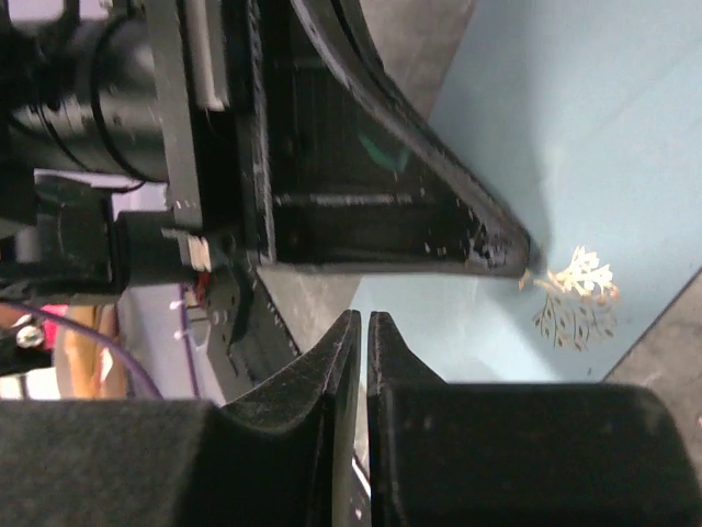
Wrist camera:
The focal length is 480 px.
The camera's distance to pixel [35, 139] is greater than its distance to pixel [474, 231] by 2.5 cm.
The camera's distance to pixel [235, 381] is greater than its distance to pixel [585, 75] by 24.5 cm.
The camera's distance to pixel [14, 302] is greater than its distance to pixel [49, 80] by 17.5 cm.
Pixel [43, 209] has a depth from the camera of 32.1 cm.
